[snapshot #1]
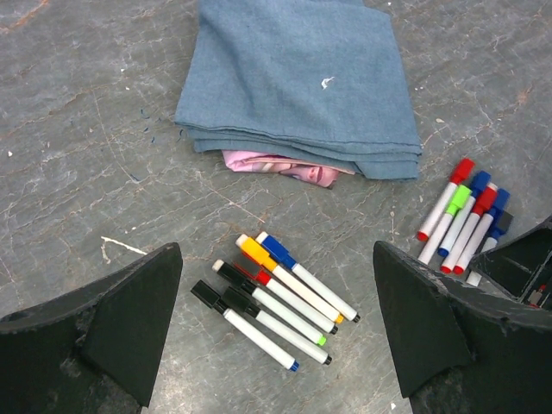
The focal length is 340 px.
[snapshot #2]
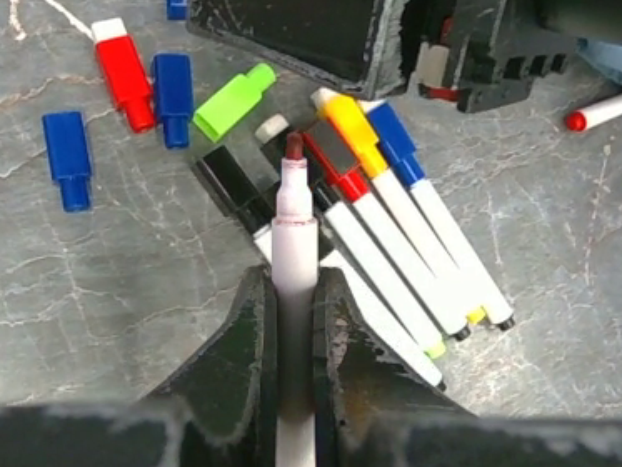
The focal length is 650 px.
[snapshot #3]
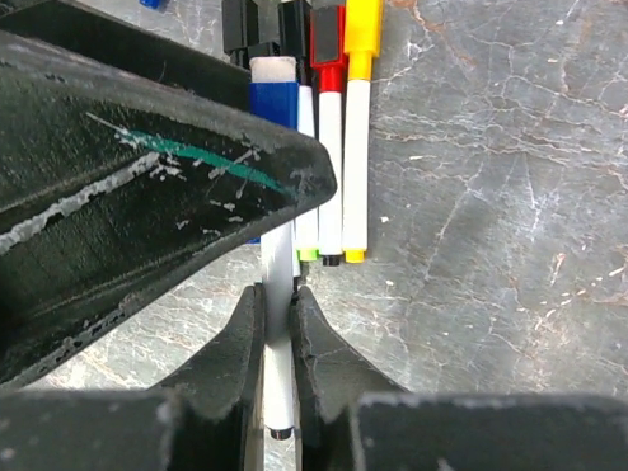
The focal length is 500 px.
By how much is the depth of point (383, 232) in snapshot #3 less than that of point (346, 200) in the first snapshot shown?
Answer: 0.125 metres.
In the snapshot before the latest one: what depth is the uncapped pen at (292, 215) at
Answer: 0.122 metres.
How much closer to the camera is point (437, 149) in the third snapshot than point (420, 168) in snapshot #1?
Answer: 0.154 metres.
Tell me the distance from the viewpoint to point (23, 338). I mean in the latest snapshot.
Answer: 0.086 metres.
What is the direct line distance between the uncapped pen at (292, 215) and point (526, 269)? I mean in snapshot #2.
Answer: 0.191 metres.
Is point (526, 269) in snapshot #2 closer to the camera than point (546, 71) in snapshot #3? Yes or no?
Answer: No.
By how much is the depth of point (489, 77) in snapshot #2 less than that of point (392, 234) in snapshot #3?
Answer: 0.066 metres.
